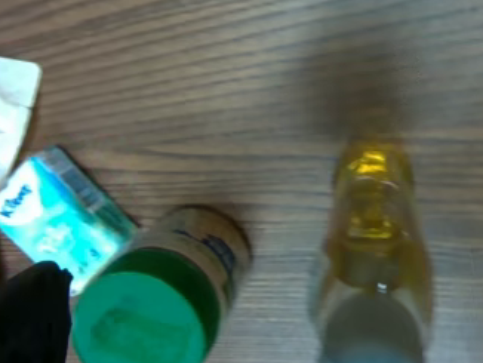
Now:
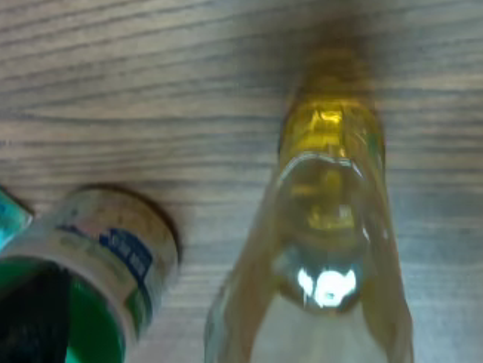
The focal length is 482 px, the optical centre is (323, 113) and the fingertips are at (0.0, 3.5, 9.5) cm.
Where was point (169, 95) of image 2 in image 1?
[252, 138]
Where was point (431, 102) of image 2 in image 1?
[447, 149]
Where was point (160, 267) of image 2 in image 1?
[240, 267]
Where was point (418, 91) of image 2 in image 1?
[437, 140]
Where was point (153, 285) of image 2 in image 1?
[236, 279]
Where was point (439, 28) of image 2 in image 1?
[452, 94]
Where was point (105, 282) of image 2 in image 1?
[210, 270]
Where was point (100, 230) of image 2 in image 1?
[202, 235]
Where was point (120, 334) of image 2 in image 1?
[220, 307]
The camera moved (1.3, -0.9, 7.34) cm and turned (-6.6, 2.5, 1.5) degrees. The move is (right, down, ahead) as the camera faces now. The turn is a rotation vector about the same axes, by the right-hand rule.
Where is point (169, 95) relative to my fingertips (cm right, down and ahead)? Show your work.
In image 1: (252, 138)
Lens distortion: small
With the camera's turn undone = (252, 138) rotated by (6.6, -2.5, -1.5) degrees = (230, 85)
Shift in x = 230 − 169 = 61 px
Pixels from centre = 230 − 323 = -93 px
Depth = (focal length × move right − pixels from centre × move ahead) / shift = (482 × 1.3 − (-93) × 7.34) / 61 = (626.6 − (-682.62)) / 61 = 1309.22 / 61 = 21.5 cm
Right of the camera = (x − centre x) × depth / focal length = (169 − 323) × 21.5 / 482 = -6.9 cm
Down from the camera = (y − centre y) × depth / focal length = (95 − 113) × 21.5 / 482 = -0.8 cm
From the fingertips = (right, down, depth) − fingertips = (-6.9, -0.8, 21.5) − (0.0, 3.5, 9.5) = (-6.9, -4.3, 12.0) cm
Is that point where the fingertips would close? no
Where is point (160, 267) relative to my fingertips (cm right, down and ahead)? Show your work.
In image 1: (240, 267)
Lens distortion: small
With the camera's turn undone = (240, 267) rotated by (6.6, -2.5, -1.5) degrees = (224, 211)
Shift in x = 224 − 160 = 64 px
Pixels from centre = 224 − 323 = -99 px
Depth = (focal length × move right − pixels from centre × move ahead) / shift = (482 × 1.3 − (-99) × 7.34) / 64 = (626.6 − (-726.66)) / 64 = 1353.26 / 64 = 21.1 cm
Right of the camera = (x − centre x) × depth / focal length = (160 − 323) × 21.1 / 482 = -7.1 cm
Down from the camera = (y − centre y) × depth / focal length = (267 − 113) × 21.1 / 482 = 6.7 cm
From the fingertips = (right, down, depth) − fingertips = (-7.1, 6.7, 21.1) − (0.0, 3.5, 9.5) = (-7.1, 3.2, 11.6) cm
Is that point where the fingertips would close? no
